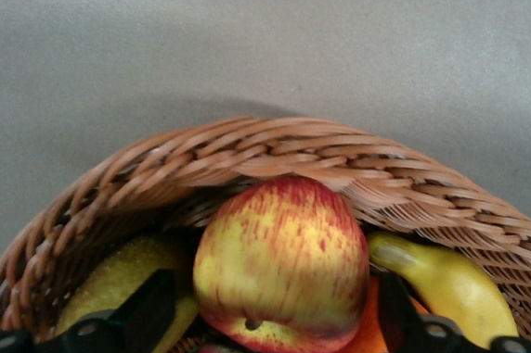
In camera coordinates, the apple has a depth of 5 in.
